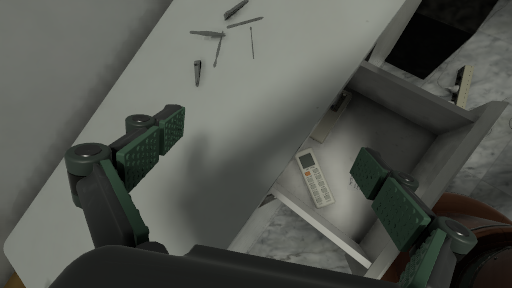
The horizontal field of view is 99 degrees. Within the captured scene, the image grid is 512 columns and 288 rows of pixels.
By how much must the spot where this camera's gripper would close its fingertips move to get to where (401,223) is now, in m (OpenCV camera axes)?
(0.065, 0.043, -0.054)

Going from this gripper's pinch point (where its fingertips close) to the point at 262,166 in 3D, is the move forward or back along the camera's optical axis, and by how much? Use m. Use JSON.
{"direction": "forward", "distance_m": 0.195}

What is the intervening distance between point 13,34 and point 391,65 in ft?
4.310

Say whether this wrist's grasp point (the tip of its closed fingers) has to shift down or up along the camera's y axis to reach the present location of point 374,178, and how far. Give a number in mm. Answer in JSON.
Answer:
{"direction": "down", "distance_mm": 24}

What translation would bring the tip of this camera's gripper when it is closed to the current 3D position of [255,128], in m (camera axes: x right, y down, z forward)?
(-0.013, -0.025, 0.208)

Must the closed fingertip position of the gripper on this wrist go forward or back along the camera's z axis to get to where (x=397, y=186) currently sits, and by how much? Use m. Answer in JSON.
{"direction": "back", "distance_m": 0.045}

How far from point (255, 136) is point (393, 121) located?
330 mm

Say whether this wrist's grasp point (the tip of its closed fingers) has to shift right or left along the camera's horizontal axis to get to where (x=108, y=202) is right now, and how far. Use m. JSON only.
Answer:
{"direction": "left", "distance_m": 0.062}

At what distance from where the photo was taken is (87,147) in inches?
3.67

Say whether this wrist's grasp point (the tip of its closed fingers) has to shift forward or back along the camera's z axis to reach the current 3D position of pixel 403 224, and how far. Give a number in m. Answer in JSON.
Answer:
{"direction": "back", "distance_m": 0.056}

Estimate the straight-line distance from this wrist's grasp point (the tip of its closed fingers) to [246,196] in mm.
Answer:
215

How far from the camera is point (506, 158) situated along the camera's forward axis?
931 mm

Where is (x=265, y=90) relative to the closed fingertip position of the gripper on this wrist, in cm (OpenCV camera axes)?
(0.5, -9.1, 21.5)

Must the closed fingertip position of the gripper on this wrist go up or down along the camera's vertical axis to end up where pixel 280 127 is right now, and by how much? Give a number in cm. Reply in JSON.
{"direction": "up", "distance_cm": 2.6}

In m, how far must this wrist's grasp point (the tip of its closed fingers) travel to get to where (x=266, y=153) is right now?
0.198

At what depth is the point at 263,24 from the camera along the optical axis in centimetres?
40.6

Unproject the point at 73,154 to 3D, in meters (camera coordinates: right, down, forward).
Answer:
(-0.073, 0.004, 0.088)

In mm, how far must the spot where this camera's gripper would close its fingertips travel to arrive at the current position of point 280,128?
201

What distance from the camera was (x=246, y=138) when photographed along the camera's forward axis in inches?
14.94

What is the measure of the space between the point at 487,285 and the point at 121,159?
1.937 ft
